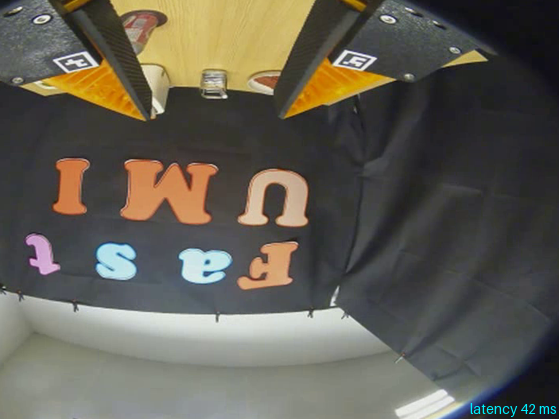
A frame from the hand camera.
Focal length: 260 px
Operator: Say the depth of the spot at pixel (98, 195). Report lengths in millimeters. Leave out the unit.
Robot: 902
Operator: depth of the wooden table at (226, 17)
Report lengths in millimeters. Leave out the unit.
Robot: 438
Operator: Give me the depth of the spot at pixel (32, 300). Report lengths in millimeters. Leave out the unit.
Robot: 1201
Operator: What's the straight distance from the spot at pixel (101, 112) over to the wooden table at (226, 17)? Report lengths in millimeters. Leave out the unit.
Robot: 749
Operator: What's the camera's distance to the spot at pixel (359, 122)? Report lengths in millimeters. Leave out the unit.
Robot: 1162
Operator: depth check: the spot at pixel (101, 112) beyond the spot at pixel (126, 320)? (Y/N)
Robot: N.
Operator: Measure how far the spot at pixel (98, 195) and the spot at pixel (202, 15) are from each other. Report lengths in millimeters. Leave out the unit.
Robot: 899
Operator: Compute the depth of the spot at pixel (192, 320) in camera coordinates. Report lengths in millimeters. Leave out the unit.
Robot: 1521
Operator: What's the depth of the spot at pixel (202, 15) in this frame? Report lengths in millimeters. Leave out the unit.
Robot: 421
